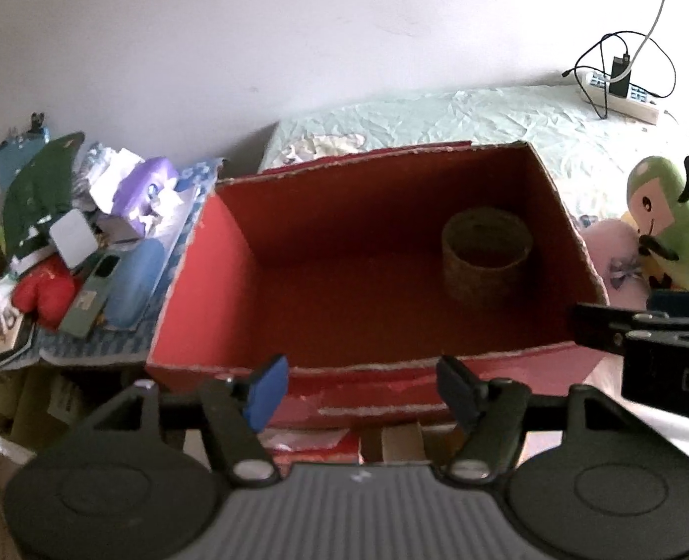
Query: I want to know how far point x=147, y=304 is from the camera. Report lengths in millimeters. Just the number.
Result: 411
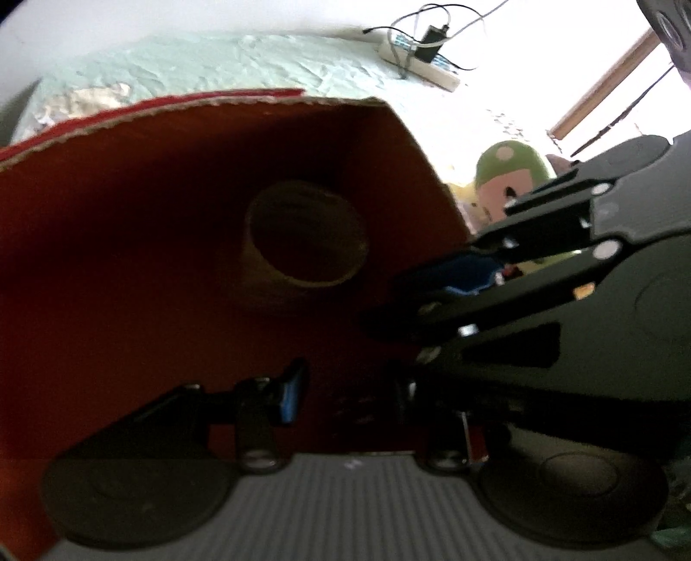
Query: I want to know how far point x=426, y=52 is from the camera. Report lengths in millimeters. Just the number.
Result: 415
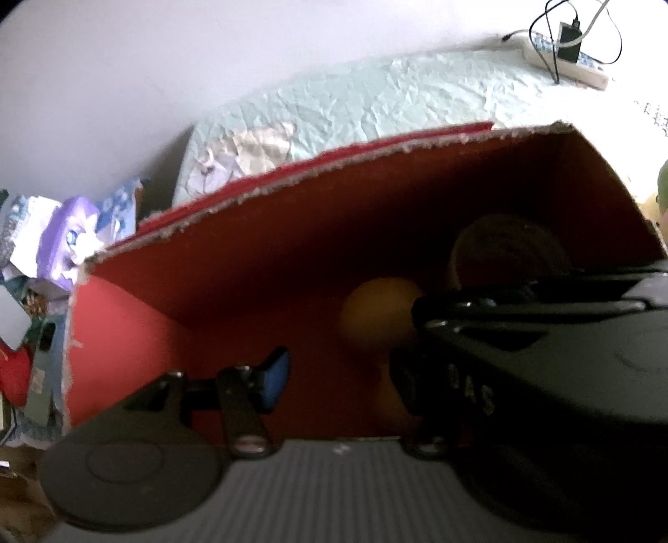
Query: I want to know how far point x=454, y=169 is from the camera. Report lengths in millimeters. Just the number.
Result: 146
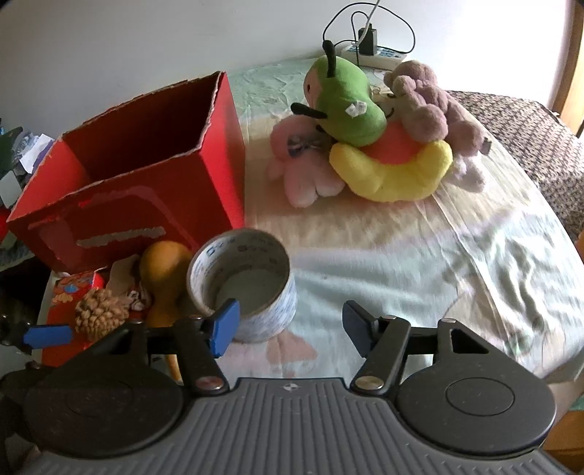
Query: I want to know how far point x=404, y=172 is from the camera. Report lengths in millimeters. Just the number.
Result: 249
